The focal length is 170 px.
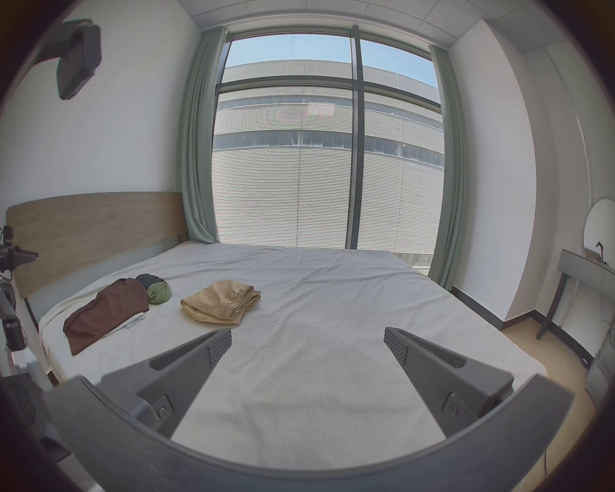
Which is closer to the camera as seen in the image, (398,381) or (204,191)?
(398,381)

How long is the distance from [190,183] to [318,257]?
1.29 m

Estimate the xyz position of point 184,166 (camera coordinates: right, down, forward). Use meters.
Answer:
(-1.094, -0.714, 1.188)

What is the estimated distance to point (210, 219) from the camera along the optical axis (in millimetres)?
1406

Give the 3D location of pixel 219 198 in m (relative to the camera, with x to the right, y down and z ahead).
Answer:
(-0.836, -0.464, 1.455)

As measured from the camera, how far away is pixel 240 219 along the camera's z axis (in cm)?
151.7

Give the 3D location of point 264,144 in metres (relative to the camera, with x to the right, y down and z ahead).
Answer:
(-0.395, -0.952, 1.390)

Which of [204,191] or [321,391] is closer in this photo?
[321,391]

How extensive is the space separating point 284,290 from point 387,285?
0.52 meters

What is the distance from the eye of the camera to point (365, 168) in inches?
54.26

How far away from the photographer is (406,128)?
4.229ft

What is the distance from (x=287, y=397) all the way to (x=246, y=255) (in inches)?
39.66

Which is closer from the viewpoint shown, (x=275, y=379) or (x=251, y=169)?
(x=275, y=379)

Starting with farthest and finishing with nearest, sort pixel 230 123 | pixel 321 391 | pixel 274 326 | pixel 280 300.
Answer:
pixel 230 123 > pixel 280 300 > pixel 274 326 > pixel 321 391

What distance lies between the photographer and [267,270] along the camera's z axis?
3.046ft

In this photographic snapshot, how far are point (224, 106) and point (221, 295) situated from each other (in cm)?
182.5

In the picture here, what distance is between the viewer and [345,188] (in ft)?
5.00

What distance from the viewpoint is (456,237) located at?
127.7 cm

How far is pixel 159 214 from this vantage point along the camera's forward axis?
1.06m

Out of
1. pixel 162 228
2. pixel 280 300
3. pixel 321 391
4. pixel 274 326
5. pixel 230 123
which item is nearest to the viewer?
pixel 321 391

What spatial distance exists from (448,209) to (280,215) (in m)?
1.64

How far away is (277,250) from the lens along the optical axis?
134.0 centimetres

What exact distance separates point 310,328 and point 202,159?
5.176 feet
